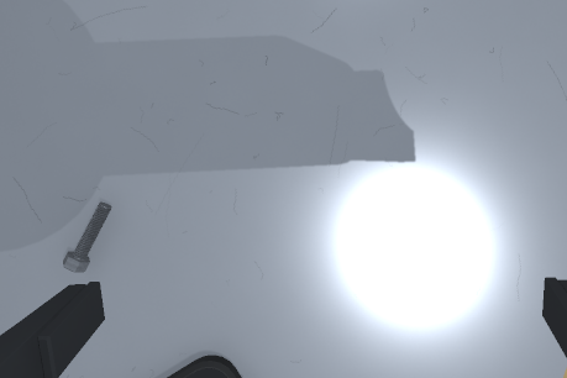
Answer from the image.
Operator: Starting from the current fingertip position, how should the arm move in the gripper frame to reach pixel (180, 9) in centimetres?
Robot: left 6.0 cm, then up 6.1 cm, then forward 10.1 cm
Operator: From the fingertips, how far forward (along the gripper axis) is the bolt in centimetres?
Robot: 7.4 cm
Operator: Relative to the hand, does the bolt fall on the left or right?
Robot: left
